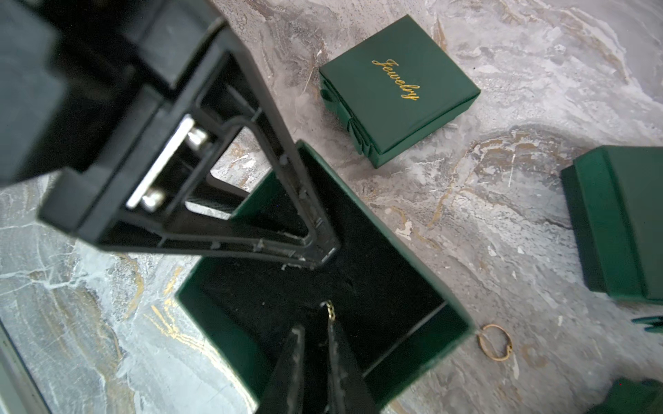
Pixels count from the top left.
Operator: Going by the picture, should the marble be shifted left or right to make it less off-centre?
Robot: Left
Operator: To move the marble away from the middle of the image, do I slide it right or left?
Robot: Right
